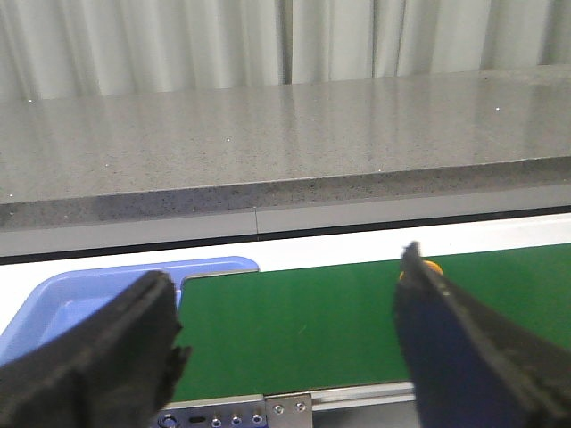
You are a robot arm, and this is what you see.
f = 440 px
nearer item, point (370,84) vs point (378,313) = point (378,313)
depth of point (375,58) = 117.5 cm
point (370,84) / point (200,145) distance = 55.8 cm
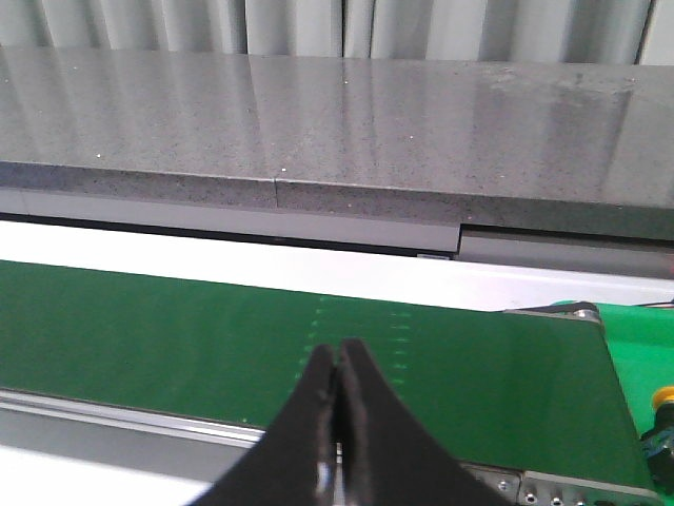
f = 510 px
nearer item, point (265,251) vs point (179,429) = point (179,429)
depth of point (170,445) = 42.0 cm
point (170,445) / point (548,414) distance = 29.0 cm
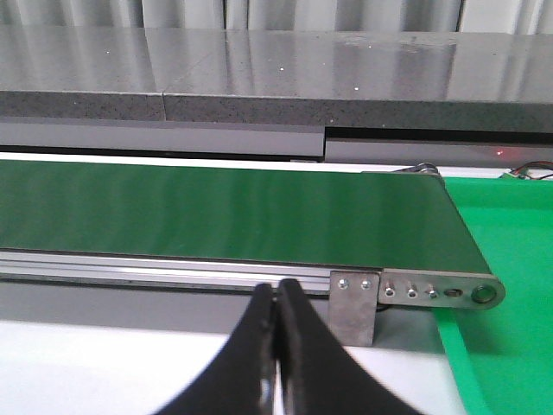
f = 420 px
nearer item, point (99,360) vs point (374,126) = point (99,360)
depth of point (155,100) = 56.8 cm
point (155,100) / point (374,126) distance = 29.2 cm
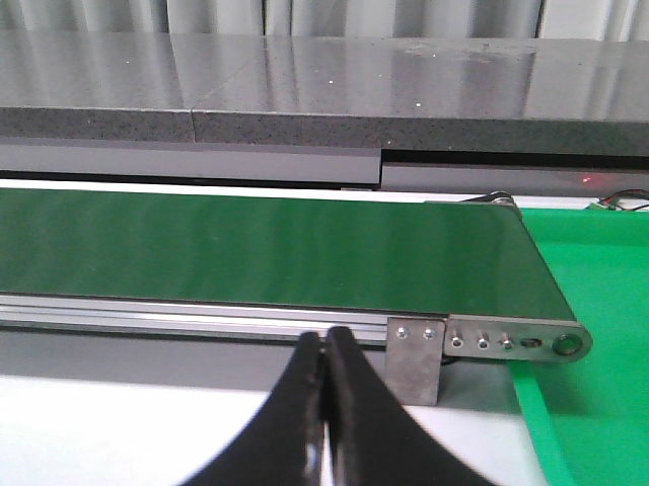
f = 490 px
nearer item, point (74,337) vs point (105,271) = point (105,271)
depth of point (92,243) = 36.1 cm
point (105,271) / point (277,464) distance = 30.0 cm
